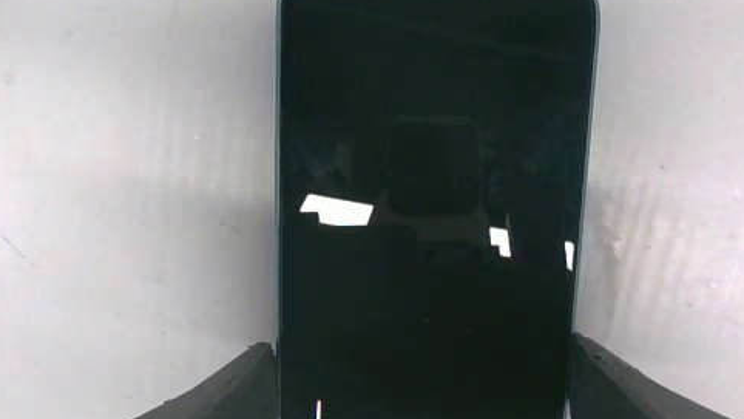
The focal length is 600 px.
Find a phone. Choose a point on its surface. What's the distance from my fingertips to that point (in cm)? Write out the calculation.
Where the fingertips would meet: pixel (425, 354), depth ≈ 14.9 cm
Phone: pixel (437, 74), depth ≈ 13.7 cm
Forward = object depth − fingertip depth = 13.7 − 14.9 = -1.2 cm
Right of the fingertips ≈ 0.3 cm
Down from the fingertips ≈ -6.5 cm
Straight-line distance = √(forward² + right² + down²) = √((-1.2)² + 0.3² + (-6.5)²) = 6.6 cm
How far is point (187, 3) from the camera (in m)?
0.14
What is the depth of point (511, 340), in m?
0.15
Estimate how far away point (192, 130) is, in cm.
14.8
